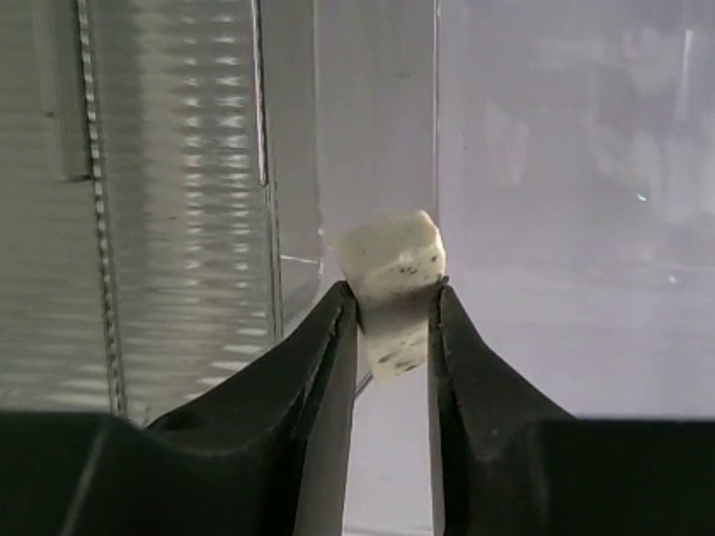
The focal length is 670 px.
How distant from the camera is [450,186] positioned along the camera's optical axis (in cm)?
33.4

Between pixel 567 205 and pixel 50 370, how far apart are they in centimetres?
23.1

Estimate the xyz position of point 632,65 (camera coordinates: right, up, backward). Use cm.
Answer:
(12.5, 9.2, -28.8)

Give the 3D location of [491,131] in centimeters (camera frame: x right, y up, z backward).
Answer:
(6.5, 6.7, -31.9)

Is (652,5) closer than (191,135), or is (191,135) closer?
(191,135)

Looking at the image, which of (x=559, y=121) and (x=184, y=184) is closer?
(x=184, y=184)

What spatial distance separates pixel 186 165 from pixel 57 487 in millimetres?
151

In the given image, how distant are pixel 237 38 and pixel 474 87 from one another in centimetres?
17.7

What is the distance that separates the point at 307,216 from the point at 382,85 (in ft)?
0.268

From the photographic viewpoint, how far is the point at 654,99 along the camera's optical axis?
0.290 meters

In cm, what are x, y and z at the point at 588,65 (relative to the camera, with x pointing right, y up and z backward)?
(10.7, 9.4, -29.5)

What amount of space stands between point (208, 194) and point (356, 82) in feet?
0.587

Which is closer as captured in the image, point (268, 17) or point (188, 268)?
point (188, 268)

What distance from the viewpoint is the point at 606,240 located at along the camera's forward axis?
0.318 m

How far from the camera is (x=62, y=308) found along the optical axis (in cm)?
20.0

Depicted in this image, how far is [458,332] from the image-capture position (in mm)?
110

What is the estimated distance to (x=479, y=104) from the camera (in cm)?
31.7

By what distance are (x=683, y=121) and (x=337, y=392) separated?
25.9cm

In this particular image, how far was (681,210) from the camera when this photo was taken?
306 millimetres

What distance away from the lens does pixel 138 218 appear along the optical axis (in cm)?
18.5

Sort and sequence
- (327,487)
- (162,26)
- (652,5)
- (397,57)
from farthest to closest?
(397,57)
(652,5)
(162,26)
(327,487)

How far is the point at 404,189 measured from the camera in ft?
1.124

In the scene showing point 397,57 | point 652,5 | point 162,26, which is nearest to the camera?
point 162,26
